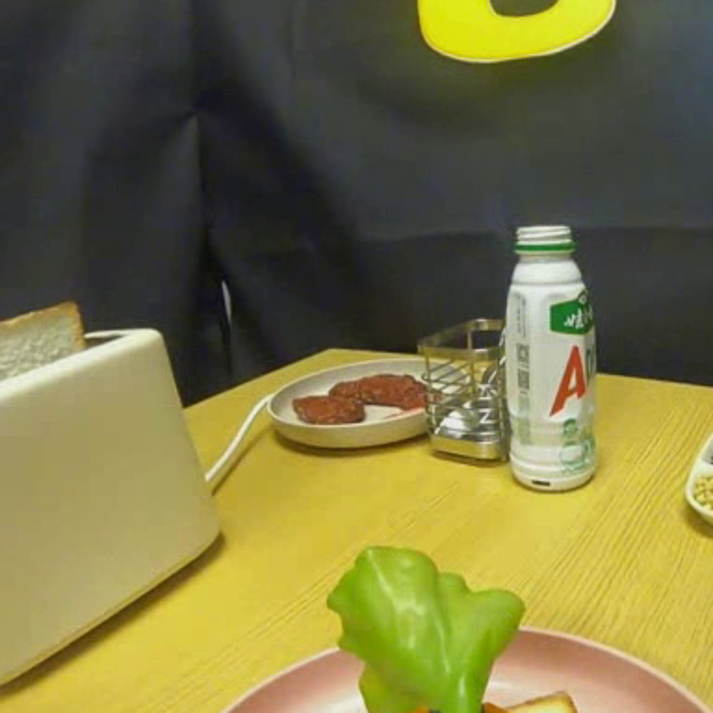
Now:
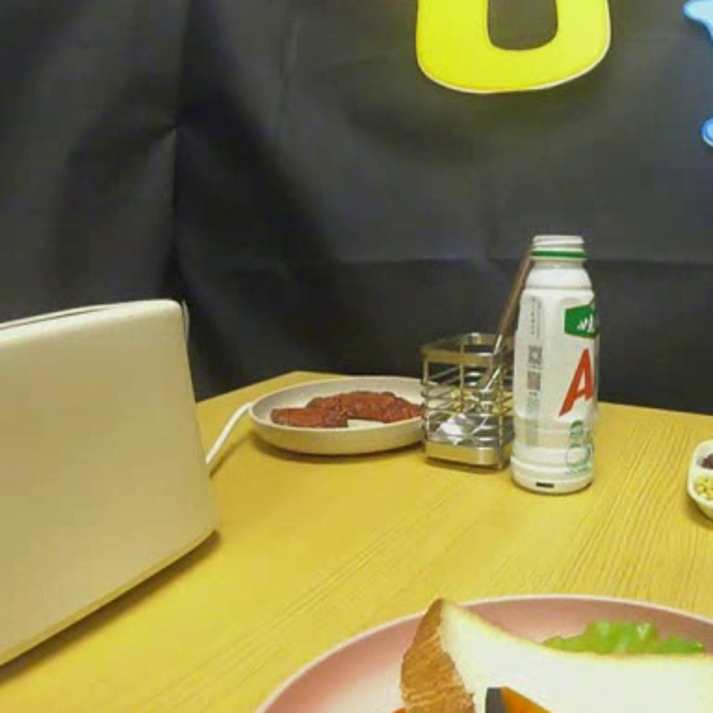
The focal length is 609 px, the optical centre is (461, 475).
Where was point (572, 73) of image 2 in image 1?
[580, 36]
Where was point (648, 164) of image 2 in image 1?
[668, 127]
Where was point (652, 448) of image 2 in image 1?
[666, 435]
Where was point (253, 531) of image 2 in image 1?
[258, 533]
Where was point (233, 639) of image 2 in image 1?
[222, 647]
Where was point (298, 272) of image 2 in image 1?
[328, 250]
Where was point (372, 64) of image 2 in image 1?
[377, 39]
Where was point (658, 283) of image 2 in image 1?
[684, 250]
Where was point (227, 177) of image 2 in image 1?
[250, 160]
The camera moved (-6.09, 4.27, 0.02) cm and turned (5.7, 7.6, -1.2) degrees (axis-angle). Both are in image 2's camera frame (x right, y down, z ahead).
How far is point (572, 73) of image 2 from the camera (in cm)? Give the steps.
In image 1: (580, 36)
Lens distortion: too large to triangulate
Depth by eye ≈ 61.4 cm
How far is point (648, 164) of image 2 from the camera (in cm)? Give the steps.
In image 1: (668, 127)
Lens distortion: too large to triangulate
Depth by eye ≈ 63.3 cm
